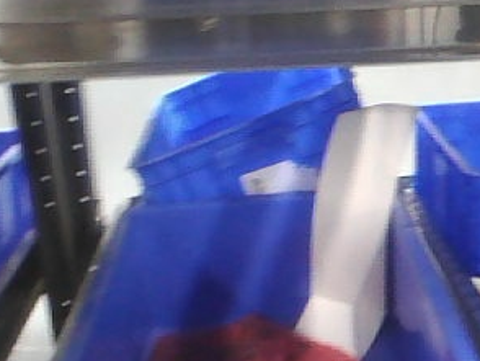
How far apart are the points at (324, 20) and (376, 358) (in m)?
0.597
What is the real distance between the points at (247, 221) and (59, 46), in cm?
60.6
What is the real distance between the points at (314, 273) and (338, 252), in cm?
4.9
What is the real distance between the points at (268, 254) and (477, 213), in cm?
32.7
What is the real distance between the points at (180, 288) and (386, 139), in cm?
33.1
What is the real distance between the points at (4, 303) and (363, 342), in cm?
51.5
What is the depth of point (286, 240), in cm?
104.9
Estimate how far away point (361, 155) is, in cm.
103.0
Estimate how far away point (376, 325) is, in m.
1.016
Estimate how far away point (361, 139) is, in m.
1.040
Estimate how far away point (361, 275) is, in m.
1.033
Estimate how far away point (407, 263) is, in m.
1.004
